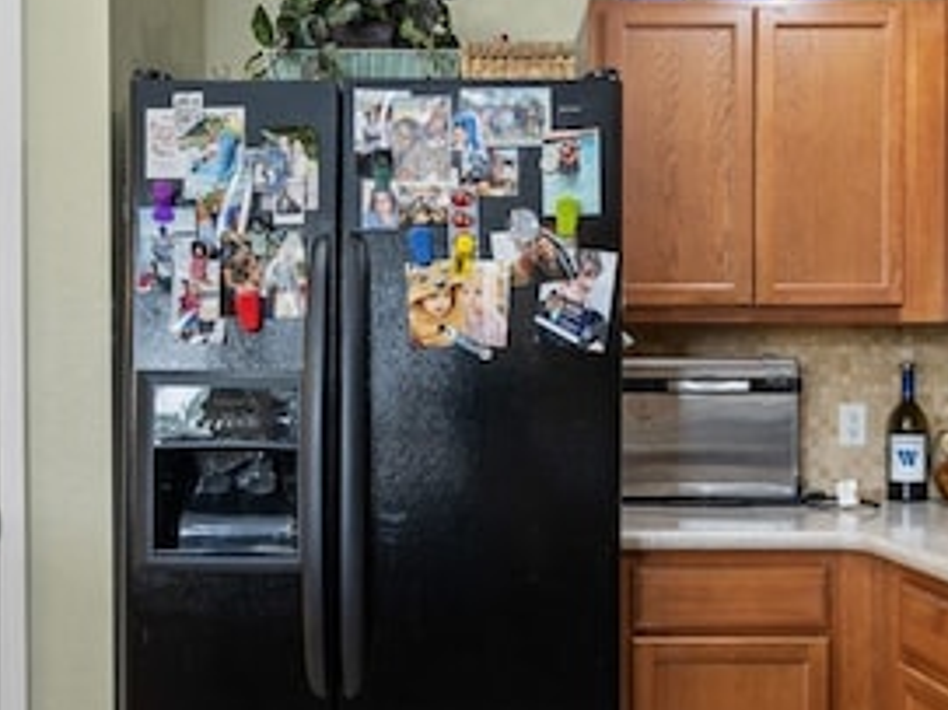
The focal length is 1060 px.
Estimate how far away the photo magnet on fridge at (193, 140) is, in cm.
199.2
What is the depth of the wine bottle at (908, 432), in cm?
274.2
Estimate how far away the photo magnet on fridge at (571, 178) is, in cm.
199.1
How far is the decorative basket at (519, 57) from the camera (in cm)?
219.2
